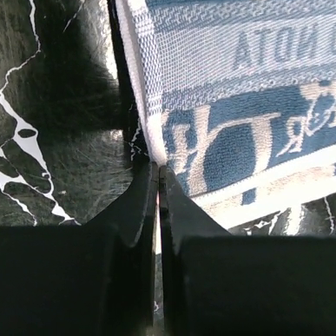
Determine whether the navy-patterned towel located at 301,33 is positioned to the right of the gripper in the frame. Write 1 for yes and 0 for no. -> 1
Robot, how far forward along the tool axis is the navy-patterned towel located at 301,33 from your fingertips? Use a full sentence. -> The along-axis distance from the fingertips to the navy-patterned towel located at 301,33 works out to 0.058m.
